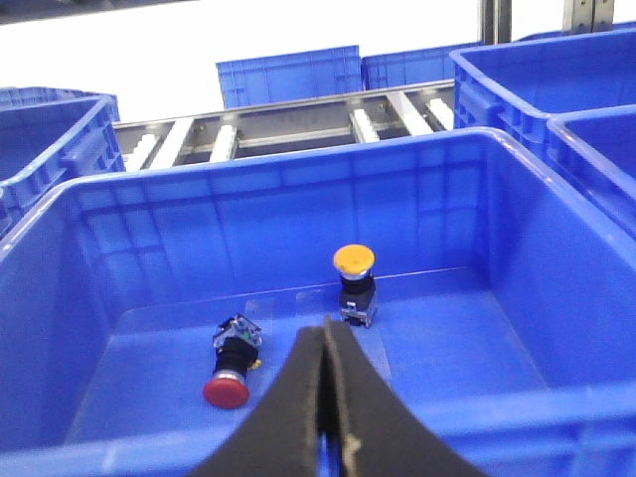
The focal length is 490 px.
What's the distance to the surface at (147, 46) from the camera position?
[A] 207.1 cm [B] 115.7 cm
[A]
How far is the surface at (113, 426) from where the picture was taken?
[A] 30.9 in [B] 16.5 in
[B]
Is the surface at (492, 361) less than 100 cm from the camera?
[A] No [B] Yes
[B]
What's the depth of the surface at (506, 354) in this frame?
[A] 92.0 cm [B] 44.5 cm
[B]
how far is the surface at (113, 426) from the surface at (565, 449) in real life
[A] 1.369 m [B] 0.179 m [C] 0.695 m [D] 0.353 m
[D]
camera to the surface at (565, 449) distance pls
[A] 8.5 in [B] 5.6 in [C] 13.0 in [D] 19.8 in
[A]
